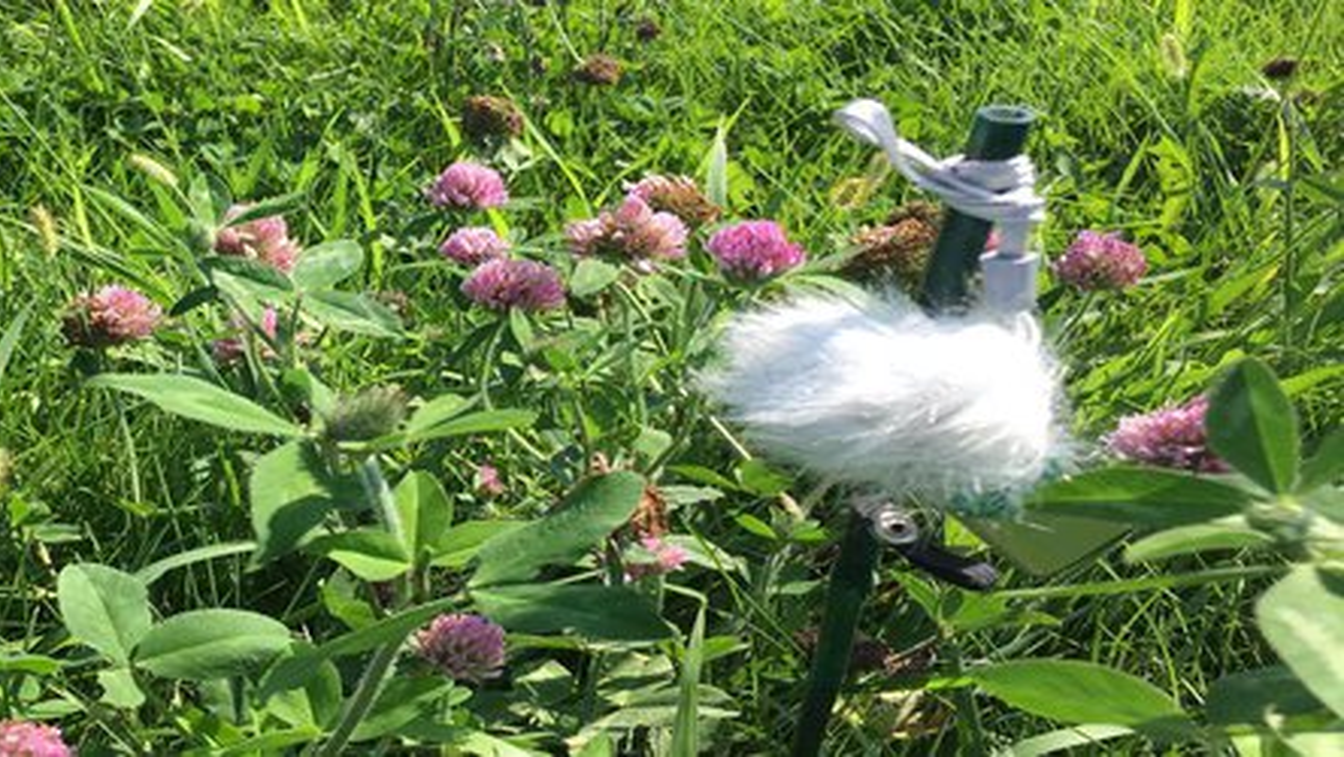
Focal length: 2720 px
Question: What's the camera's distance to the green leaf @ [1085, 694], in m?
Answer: 0.452 m.

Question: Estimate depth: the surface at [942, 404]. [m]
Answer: 0.448 m.

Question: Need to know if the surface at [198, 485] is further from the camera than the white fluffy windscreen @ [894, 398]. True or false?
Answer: True.

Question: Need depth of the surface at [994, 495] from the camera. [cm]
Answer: 46.1 cm.

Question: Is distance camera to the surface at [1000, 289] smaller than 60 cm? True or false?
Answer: True.

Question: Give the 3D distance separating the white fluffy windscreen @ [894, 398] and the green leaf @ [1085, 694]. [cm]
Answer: 5.9 cm.

